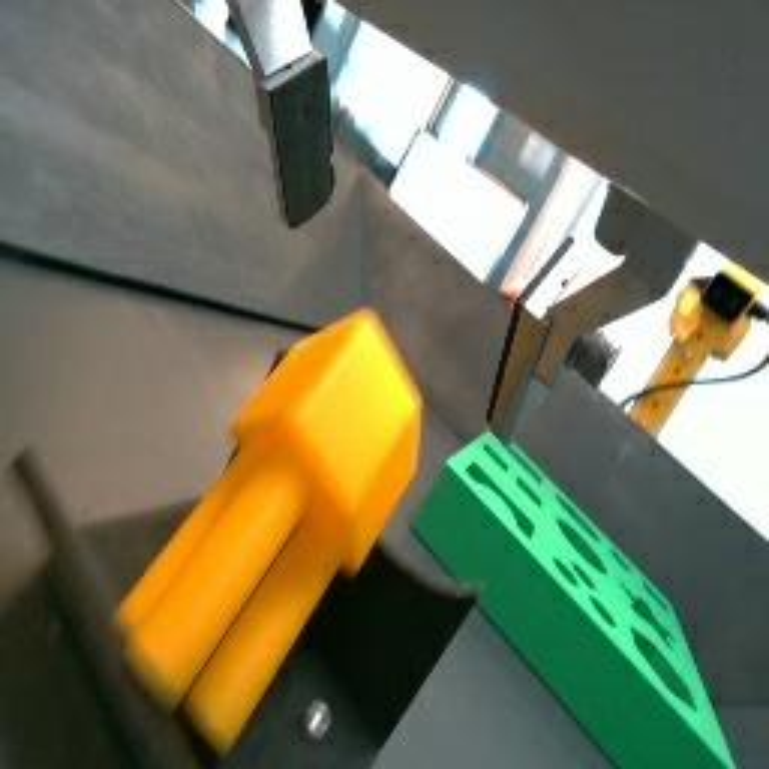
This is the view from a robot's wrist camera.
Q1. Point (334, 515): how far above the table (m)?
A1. Its height is 0.076 metres.

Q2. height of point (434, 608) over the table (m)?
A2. Its height is 0.059 metres.

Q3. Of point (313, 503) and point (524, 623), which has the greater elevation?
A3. It's point (313, 503).

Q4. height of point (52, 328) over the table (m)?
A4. It's 0.000 metres up.

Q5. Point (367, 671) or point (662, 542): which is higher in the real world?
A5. It's point (662, 542).

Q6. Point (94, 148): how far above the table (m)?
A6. It's 0.052 metres up.

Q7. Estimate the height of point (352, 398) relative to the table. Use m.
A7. It's 0.100 metres up.

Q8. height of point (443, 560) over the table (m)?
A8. Its height is 0.000 metres.

